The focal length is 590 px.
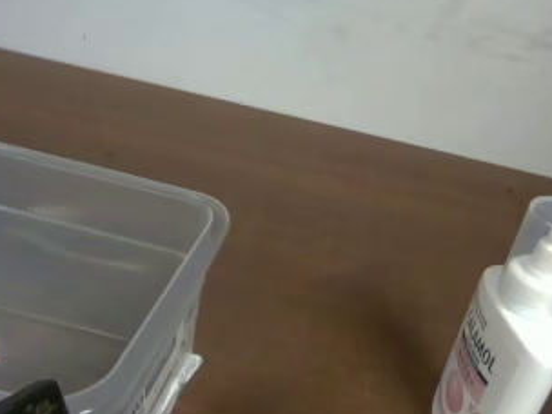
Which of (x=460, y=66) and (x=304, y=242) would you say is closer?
(x=304, y=242)

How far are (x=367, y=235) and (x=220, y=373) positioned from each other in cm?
17.9

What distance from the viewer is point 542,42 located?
1.730 ft

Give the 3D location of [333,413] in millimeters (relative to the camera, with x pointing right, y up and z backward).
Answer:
(30, -107, -305)

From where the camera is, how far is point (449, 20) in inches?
21.29

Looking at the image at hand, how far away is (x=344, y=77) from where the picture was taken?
59.5cm

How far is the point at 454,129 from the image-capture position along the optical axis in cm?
59.1

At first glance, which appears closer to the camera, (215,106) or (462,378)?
(462,378)

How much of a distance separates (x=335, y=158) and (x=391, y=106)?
0.307 ft

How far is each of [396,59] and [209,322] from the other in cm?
34.5

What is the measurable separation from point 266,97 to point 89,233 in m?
0.37

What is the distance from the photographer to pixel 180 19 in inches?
24.00

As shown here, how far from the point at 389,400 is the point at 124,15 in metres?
0.48

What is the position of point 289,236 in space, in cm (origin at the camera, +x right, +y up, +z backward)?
(1.2, -2.2, -43.8)

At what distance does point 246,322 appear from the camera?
357 millimetres

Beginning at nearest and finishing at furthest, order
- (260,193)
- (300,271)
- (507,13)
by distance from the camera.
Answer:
(300,271)
(260,193)
(507,13)

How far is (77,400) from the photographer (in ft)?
0.31

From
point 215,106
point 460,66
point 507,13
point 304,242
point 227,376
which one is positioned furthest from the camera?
point 215,106

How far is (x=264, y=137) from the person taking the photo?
57.7 centimetres

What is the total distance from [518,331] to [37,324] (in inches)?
9.79

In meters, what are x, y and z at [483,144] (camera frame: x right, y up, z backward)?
(0.217, 0.065, -0.591)

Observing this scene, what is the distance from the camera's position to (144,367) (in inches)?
7.96
